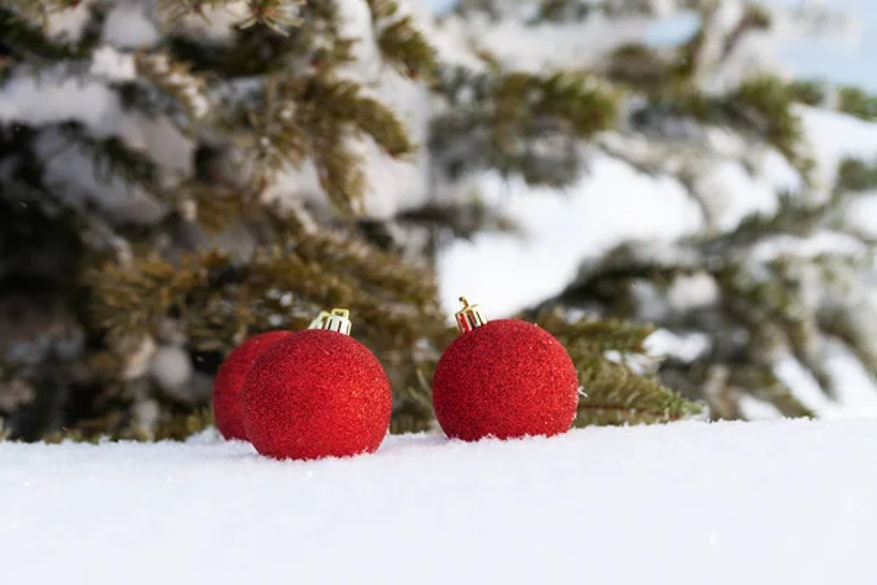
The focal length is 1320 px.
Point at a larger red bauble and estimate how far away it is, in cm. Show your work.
Location: (316, 398)
Opposite edges: (244, 404), (389, 391)
Apparent size = √((389 − 244)² + (404 − 391)²) = 146 px
True size ≈ 6.0 cm
Distance from the camera = focal length × true size / apparent size = 1320 × 6.0 / 146 = 54.2 cm
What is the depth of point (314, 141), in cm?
71.9
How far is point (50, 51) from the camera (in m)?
0.725
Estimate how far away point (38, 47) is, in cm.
72.3
